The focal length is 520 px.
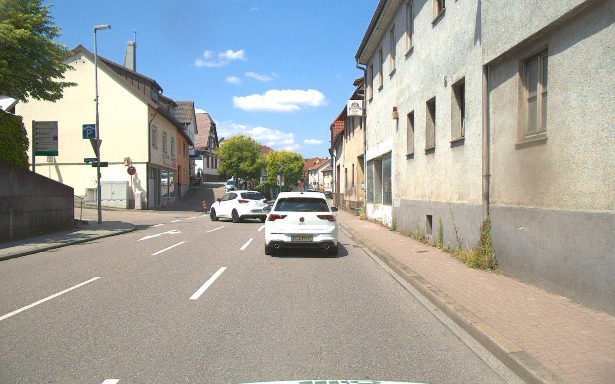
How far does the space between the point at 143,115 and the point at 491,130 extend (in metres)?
30.8

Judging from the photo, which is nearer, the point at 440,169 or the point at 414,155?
the point at 440,169

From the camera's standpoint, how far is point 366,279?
8893 mm

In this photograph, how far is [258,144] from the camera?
5712 centimetres

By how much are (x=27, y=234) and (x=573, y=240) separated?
16206 mm

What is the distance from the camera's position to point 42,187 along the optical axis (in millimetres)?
17755

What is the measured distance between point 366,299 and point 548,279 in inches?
95.5

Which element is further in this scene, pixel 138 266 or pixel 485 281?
pixel 138 266

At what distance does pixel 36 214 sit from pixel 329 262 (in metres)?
11.5

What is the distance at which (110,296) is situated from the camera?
7201mm

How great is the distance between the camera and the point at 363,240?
15001 millimetres

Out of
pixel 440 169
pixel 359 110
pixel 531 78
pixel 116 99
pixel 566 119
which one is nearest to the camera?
pixel 566 119

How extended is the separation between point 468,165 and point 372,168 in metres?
12.3

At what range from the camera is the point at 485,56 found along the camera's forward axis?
347 inches

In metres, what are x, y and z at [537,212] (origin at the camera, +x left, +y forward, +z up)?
(-3.11, 7.15, -0.31)

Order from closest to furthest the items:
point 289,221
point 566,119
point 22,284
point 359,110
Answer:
point 566,119 → point 22,284 → point 289,221 → point 359,110

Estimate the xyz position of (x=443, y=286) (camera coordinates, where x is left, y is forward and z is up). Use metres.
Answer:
(-1.90, 7.48, -1.34)

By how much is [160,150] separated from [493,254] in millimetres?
35071

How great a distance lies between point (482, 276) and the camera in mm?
8018

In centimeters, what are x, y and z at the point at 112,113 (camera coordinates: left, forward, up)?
(1381, 3576, 496)

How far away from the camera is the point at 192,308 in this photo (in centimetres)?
665

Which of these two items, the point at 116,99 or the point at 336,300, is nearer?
the point at 336,300

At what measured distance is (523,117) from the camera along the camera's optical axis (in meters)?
7.77
